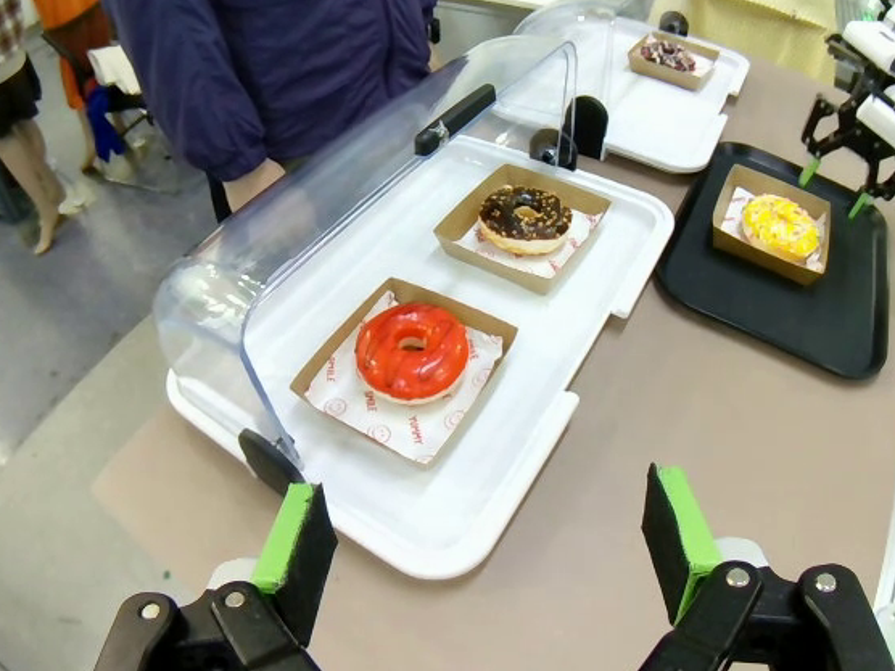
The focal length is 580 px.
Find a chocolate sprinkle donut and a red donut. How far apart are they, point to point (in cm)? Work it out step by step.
Chocolate sprinkle donut: pixel (515, 211), depth ≈ 57.8 cm
Red donut: pixel (412, 348), depth ≈ 46.8 cm
Difference across the image ≈ 16.3 cm
Depth difference = 57.8 - 46.8 = 11.0 cm
Straight-line distance = √(difference across the image² + depth difference²) = √(16.3² + 11.0²) = 19.7 cm
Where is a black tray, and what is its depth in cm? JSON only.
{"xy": [831, 321], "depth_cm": 51.0}
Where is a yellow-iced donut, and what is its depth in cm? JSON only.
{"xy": [781, 227], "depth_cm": 54.8}
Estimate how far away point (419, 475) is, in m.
0.424
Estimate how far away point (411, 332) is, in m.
0.468
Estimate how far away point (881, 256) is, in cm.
56.4
